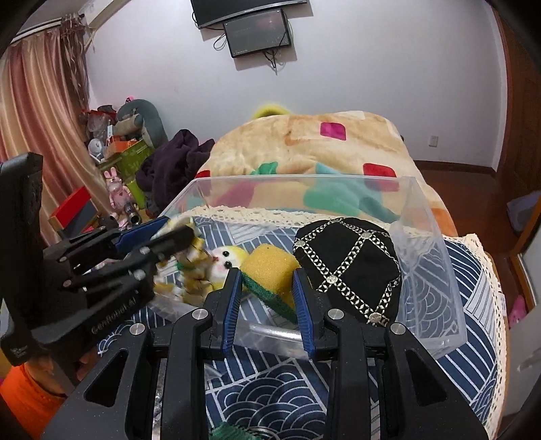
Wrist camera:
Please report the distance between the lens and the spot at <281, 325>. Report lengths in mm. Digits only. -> 164
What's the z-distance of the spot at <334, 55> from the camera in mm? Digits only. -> 956
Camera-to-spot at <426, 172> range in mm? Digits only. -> 1271
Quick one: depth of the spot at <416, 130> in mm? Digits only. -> 1141
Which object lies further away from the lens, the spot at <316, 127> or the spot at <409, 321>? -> spot at <316, 127>
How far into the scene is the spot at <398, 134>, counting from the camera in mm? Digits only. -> 582
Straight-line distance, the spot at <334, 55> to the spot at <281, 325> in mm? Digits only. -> 1480
